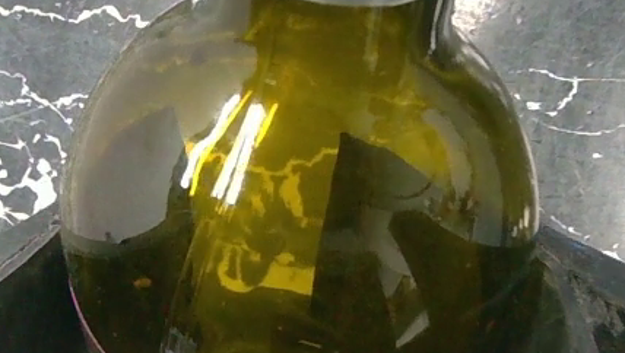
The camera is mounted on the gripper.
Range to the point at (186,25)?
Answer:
83 mm, roughly.
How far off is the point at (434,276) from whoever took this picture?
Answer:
It's roughly 80 mm from the lens.
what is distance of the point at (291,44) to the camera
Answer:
Roughly 72 mm from the viewpoint.
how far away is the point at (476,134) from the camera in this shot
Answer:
Approximately 83 mm.
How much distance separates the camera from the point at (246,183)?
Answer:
77 mm from the camera.
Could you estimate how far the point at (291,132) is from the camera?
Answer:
It's about 75 mm away.
